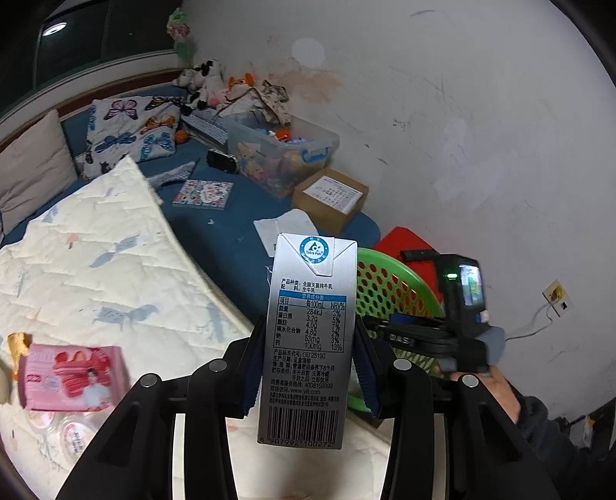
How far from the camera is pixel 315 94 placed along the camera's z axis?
0.84 metres

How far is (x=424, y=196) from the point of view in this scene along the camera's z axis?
0.79 m

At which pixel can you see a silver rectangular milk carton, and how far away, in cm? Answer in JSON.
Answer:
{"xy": [308, 338], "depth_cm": 10.1}

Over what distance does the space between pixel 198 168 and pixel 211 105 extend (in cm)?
47.0

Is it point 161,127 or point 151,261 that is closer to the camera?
point 151,261

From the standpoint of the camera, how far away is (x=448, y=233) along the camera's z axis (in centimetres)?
78.3

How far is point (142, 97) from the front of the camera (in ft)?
2.84

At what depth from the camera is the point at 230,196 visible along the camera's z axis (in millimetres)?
862

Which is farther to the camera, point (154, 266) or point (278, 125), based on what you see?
point (278, 125)

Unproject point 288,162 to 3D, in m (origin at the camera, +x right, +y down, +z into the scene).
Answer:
(-0.067, -0.359, 0.800)

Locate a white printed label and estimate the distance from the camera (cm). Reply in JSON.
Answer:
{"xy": [331, 197], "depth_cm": 88.7}

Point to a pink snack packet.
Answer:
(72, 379)

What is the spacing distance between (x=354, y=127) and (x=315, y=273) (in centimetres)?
92.0

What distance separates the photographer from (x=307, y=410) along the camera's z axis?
89 mm

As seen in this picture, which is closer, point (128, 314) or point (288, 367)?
point (288, 367)

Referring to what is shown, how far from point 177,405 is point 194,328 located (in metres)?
0.18

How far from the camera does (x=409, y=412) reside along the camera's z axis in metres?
0.05

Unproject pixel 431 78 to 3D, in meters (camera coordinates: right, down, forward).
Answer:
(0.419, -0.617, 0.534)

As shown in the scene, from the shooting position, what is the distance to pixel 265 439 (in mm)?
85

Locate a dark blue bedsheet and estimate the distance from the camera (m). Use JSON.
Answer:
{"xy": [220, 234], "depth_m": 0.731}

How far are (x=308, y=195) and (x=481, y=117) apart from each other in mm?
673
